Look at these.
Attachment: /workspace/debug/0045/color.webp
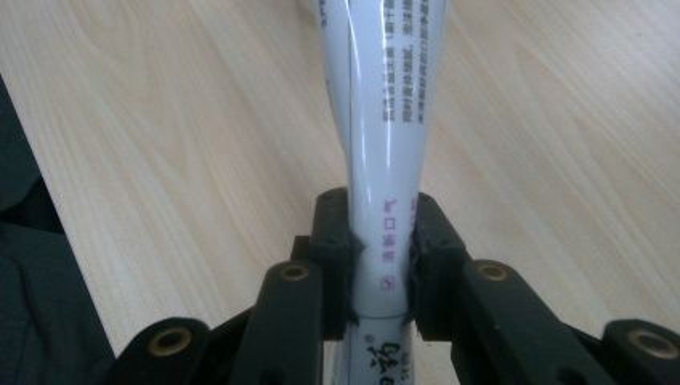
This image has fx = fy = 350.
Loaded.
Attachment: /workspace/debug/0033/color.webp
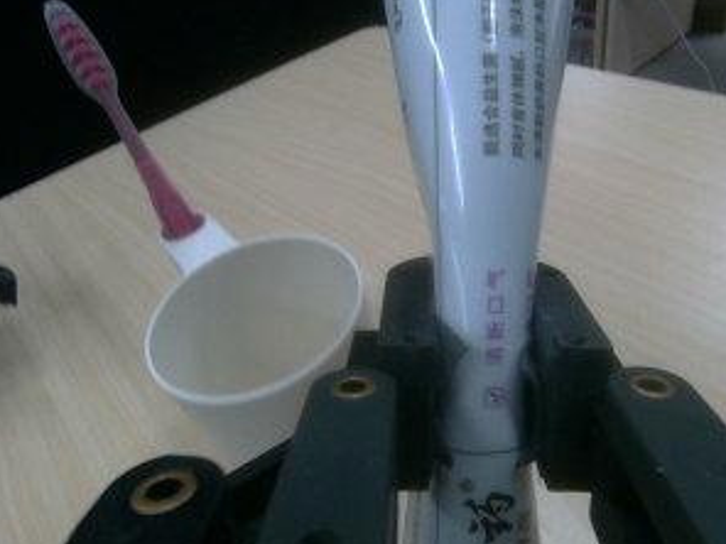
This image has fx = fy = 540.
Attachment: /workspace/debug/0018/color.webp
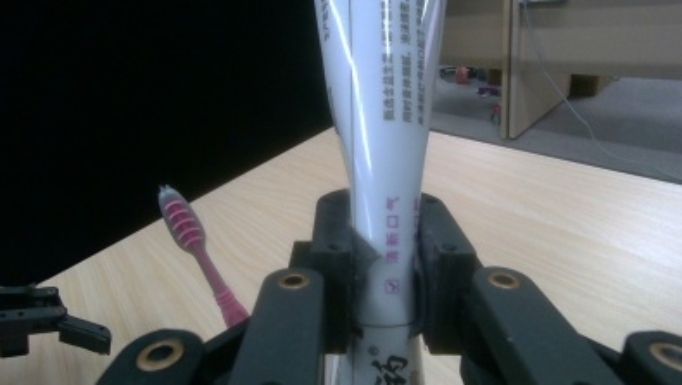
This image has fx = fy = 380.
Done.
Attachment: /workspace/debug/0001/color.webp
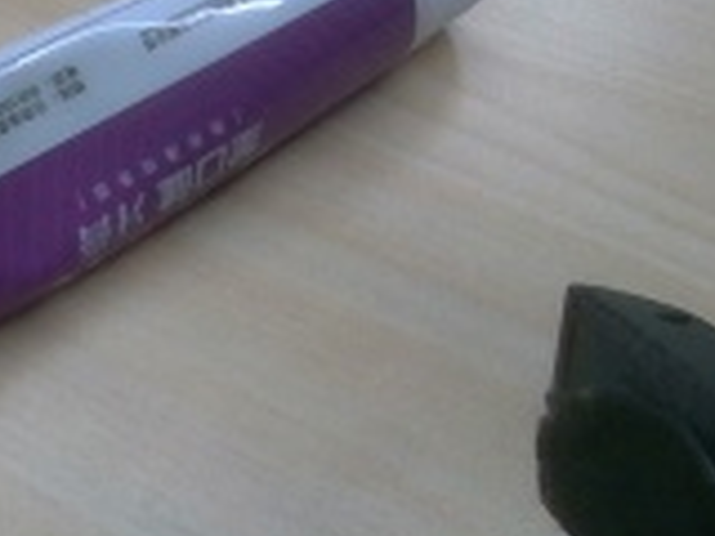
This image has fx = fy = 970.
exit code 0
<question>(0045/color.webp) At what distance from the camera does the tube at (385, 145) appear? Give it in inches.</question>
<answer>Approximately 3.2 in.</answer>
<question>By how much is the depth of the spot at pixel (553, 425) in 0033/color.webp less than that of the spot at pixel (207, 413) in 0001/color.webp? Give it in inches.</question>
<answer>2.8 in.</answer>
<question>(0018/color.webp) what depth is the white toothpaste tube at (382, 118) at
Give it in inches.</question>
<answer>Approximately 3.3 in.</answer>
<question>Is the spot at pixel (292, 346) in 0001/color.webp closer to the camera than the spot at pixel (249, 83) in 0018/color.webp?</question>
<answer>Yes.</answer>
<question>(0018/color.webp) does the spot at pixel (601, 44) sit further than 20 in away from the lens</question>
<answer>Yes.</answer>
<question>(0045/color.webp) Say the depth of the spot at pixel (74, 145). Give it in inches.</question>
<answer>Approximately 7.1 in.</answer>
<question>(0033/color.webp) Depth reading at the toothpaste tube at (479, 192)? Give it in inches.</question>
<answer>Approximately 3.2 in.</answer>
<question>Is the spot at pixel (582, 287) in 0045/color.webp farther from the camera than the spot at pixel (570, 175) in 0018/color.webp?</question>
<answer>No.</answer>
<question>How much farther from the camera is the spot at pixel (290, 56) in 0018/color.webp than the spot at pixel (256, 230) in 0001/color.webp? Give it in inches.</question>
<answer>21.0 in.</answer>
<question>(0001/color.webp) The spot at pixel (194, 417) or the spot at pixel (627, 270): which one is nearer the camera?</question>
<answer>The spot at pixel (194, 417).</answer>
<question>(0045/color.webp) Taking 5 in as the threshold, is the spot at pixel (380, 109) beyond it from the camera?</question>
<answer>No.</answer>
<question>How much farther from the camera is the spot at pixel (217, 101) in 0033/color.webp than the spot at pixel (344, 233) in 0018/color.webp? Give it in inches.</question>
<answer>19.8 in.</answer>
